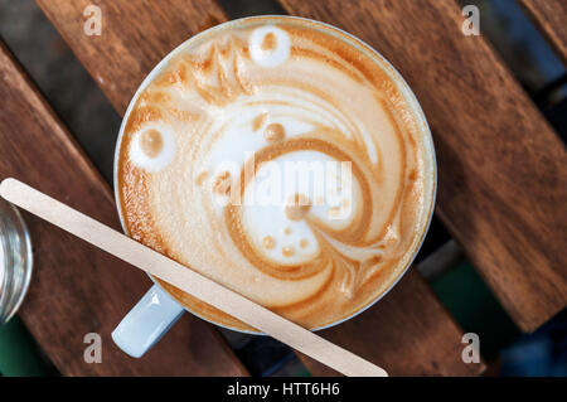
**Depth estimate for the white ceramic cup at (158,298), please. Answer in cm. Answer in a sentence.**
It's roughly 24.0 cm from the lens.

**i need the depth for the coffee cup at (251,163)
Answer in cm. Tell me briefly.**
23.5 cm from the camera.

**what depth is the spot at (51,281) at
Answer in cm. Tell me briefly.**
26.3 cm, roughly.

**what is distance of the cup rim to the camera
Answer in cm. Answer in a sentence.**
It's about 23.0 cm away.

**Estimate how far from the lens the spot at (529,130) is. Answer in cm. Answer in a sentence.**
I'd say 25.8 cm.

**What's the depth to the spot at (449,126)? Answer in cm. Answer in a sentence.**
It's roughly 25.7 cm from the lens.

**Give me the range from the camera to the spot at (360,90). Answer in cm. Answer in a sentence.**
I'd say 23.3 cm.

**From the coffee cup at (251,163), how far is the cup rim at (377,59)? Answer in cm. Tell me briefly.**
Roughly 5.3 cm in a straight line.

